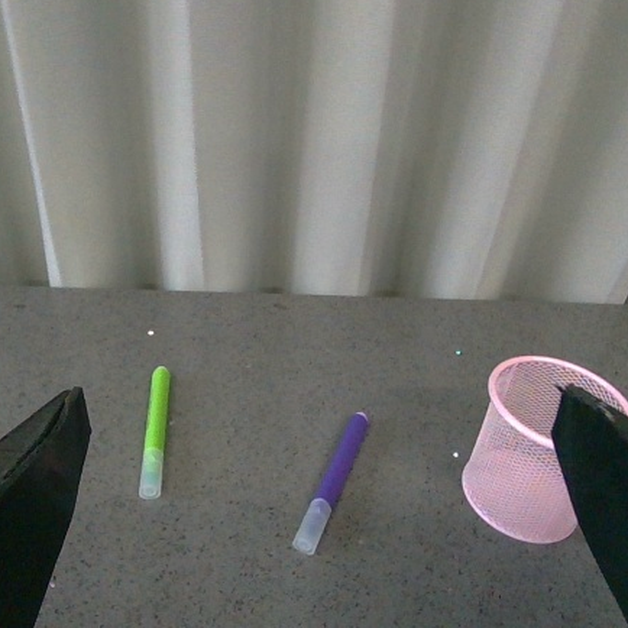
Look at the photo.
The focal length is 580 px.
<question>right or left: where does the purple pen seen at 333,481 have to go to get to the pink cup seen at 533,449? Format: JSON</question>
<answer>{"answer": "right"}</answer>
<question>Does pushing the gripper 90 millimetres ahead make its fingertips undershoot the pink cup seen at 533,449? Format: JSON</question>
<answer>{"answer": true}</answer>
